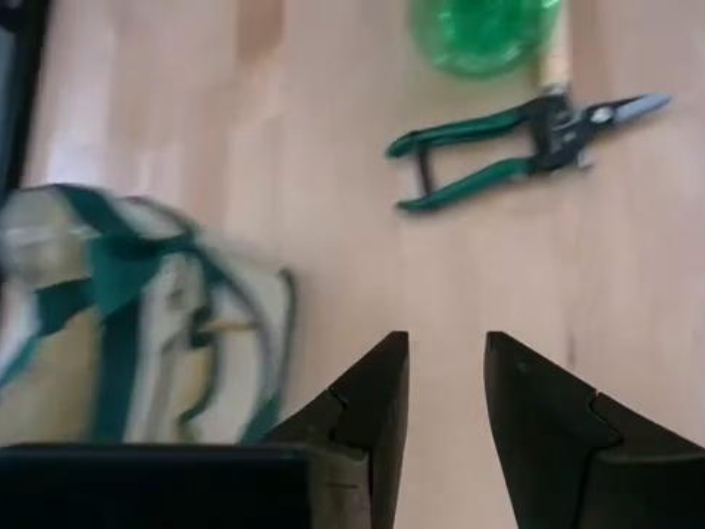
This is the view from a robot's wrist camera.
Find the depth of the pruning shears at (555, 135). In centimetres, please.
27.8 centimetres.
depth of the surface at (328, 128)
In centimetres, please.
35.8 centimetres.
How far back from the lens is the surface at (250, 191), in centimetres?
37.5 centimetres.
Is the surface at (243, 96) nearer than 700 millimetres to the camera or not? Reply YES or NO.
YES.
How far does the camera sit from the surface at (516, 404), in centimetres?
8.0 centimetres.
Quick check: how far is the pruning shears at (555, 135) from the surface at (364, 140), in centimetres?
13.2 centimetres.
